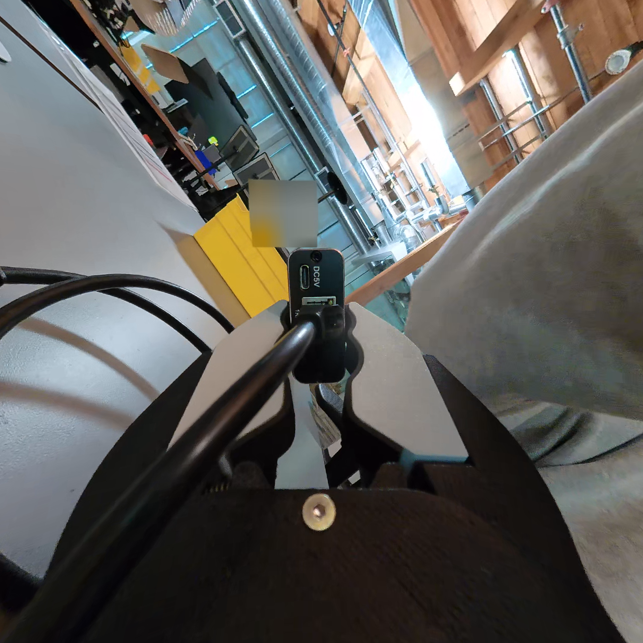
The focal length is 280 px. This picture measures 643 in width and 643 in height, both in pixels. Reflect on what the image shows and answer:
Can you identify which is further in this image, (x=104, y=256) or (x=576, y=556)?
(x=104, y=256)

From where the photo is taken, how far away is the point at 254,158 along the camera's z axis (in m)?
2.393

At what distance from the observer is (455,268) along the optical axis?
14.5 centimetres

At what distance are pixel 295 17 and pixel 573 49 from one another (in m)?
4.221

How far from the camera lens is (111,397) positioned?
0.122 metres

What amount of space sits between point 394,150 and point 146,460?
5065 millimetres

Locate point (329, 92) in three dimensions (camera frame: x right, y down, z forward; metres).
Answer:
(0.127, -3.503, 4.281)

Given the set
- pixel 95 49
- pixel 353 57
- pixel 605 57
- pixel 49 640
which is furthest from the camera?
pixel 353 57

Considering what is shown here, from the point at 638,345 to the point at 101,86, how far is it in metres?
0.850

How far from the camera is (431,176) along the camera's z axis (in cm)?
289.3

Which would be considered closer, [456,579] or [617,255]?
[456,579]

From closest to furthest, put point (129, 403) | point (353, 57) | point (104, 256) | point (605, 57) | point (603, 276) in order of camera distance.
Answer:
1. point (603, 276)
2. point (129, 403)
3. point (104, 256)
4. point (605, 57)
5. point (353, 57)

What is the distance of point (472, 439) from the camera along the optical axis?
0.066 metres

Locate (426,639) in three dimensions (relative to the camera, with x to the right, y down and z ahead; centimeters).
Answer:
(1.4, 4.3, 3.7)

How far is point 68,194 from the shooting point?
7.72 inches

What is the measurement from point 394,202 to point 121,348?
508.7cm

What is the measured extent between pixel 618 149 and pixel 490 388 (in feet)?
0.341

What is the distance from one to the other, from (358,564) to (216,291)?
15.34 inches

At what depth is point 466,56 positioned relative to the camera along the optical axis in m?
2.723

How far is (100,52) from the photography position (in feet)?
5.672

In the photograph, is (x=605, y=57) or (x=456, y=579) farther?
(x=605, y=57)

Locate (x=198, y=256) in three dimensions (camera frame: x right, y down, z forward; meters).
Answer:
(-0.182, -0.096, 0.417)

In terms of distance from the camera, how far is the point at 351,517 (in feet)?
0.161
